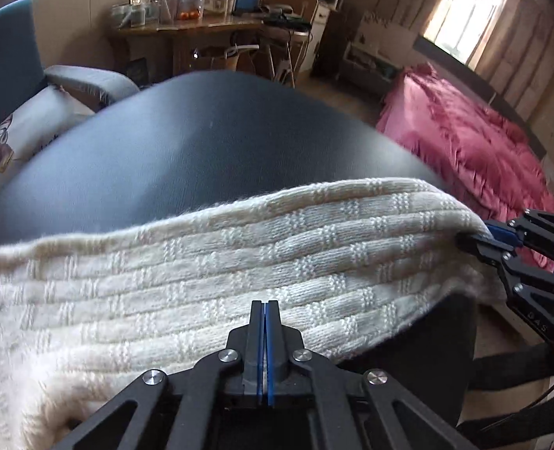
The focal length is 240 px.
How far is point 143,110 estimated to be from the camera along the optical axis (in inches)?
9.98

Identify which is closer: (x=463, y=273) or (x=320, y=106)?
(x=463, y=273)

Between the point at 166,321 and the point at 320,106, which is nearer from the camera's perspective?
the point at 166,321

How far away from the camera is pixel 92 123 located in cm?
22.4

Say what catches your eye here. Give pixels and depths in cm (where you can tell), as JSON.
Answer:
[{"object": "round black table", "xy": [190, 146], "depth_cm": 22.7}, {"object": "cluttered wooden desk", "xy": [207, 26]}, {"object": "cream knitted sweater", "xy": [229, 267], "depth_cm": 14.7}]

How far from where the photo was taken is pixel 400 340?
0.518 ft

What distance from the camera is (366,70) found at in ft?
5.904

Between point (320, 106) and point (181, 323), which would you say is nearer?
point (181, 323)

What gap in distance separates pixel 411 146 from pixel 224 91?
1.777 feet

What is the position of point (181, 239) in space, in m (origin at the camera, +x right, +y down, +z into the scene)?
(-0.062, 0.009, 0.148)

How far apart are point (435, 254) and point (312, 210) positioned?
10.5cm

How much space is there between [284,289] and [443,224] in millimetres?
126

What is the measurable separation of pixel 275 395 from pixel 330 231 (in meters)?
0.109

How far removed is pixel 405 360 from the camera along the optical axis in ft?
0.488

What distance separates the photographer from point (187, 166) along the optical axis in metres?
0.209

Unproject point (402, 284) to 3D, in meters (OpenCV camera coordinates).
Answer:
(0.093, 0.042, 0.156)

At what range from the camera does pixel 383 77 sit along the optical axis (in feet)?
5.796

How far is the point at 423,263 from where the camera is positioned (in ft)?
0.518
